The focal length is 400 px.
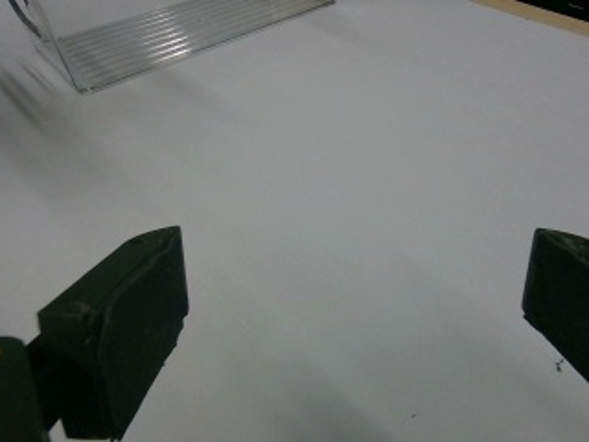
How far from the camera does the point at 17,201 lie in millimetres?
216

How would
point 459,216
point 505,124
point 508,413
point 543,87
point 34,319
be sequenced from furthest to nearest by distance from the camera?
point 543,87
point 505,124
point 459,216
point 34,319
point 508,413

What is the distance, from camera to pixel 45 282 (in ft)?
0.595

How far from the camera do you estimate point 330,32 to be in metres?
0.340

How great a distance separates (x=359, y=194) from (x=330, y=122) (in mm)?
66

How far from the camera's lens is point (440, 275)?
17.5 centimetres

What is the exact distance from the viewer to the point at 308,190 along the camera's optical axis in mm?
214

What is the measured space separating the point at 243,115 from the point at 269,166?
54mm

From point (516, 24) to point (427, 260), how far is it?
29.0cm

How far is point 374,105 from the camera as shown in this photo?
10.42 inches

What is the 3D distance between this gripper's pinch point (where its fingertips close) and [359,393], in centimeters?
6.5

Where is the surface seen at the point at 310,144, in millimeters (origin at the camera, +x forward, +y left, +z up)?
(239, -10, 46)

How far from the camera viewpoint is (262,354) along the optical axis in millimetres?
155

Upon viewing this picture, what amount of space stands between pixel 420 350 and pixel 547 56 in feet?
0.932

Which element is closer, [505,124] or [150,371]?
[150,371]

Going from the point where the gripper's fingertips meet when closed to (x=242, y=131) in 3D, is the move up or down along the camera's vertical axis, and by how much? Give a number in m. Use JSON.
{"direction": "up", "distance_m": 0.061}

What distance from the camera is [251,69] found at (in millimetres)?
301

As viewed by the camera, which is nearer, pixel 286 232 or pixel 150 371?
pixel 150 371

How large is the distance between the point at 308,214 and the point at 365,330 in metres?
0.067

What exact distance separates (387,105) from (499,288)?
145mm

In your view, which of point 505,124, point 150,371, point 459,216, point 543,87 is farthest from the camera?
point 543,87

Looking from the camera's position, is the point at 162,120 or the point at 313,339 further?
the point at 162,120

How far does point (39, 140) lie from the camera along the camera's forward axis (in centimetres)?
25.0

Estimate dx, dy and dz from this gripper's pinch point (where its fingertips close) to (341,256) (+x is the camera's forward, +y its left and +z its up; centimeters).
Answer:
(7.2, -0.6, -1.0)

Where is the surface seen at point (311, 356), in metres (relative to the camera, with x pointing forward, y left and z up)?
(0.154, -0.007, -0.052)

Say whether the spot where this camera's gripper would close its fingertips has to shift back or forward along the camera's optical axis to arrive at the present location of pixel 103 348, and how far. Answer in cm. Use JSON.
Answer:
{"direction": "back", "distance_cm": 5.2}

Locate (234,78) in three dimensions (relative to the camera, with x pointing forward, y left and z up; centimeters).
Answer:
(29.2, 4.3, 10.3)
